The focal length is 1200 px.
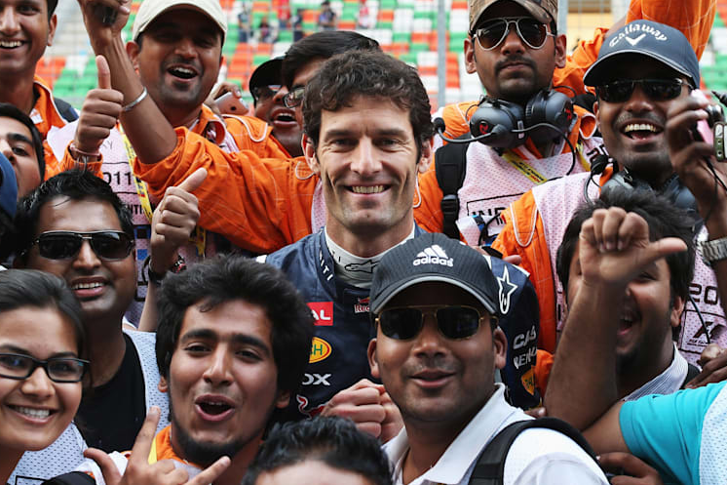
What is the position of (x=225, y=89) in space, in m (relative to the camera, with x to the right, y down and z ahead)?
(-0.75, -0.83, 6.53)

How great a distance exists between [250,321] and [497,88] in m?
1.80

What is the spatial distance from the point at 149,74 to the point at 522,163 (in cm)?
174

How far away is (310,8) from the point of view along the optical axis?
10.0 metres

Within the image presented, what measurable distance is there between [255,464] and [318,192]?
2.05m

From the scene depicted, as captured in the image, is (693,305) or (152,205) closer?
(693,305)

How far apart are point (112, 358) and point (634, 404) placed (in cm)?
172

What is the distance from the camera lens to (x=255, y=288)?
3.57m

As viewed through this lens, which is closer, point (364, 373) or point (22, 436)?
point (22, 436)

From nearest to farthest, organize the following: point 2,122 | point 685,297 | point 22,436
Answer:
point 22,436, point 685,297, point 2,122

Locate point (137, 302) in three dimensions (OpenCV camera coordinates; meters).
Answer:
(-0.91, 0.24, 4.84)

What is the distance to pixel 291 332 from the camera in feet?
11.8

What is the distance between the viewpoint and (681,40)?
13.7 feet

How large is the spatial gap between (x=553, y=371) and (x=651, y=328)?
39 centimetres

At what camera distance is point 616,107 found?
420cm

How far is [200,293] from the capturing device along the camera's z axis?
11.7 ft

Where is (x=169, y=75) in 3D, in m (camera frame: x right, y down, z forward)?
(-0.86, -0.74, 5.34)

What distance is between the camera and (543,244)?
4.22 m

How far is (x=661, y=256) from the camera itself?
3.19 meters

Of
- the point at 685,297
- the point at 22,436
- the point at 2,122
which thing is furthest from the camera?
the point at 2,122

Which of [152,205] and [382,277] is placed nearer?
[382,277]

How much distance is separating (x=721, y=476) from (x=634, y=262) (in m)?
0.61

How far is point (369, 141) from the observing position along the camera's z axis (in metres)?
3.93
